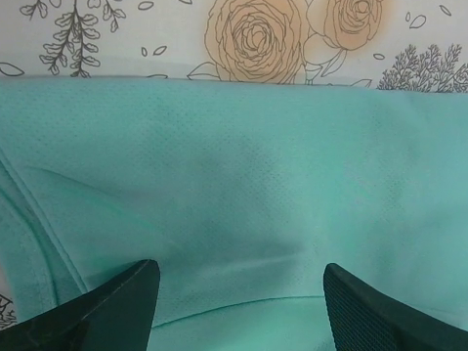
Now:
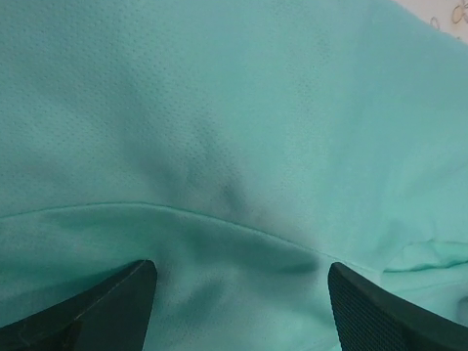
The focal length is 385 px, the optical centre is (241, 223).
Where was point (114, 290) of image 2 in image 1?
on the gripper
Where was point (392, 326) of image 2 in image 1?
on the gripper
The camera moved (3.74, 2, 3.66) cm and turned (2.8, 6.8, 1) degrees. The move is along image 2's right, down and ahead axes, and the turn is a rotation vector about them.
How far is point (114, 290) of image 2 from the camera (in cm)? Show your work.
Match in image 1: it moves with the camera, so can't triangulate
Depth by eye ≈ 10.8 cm
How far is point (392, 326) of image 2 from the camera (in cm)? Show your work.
Match in image 1: it moves with the camera, so can't triangulate
Depth by eye ≈ 8.5 cm
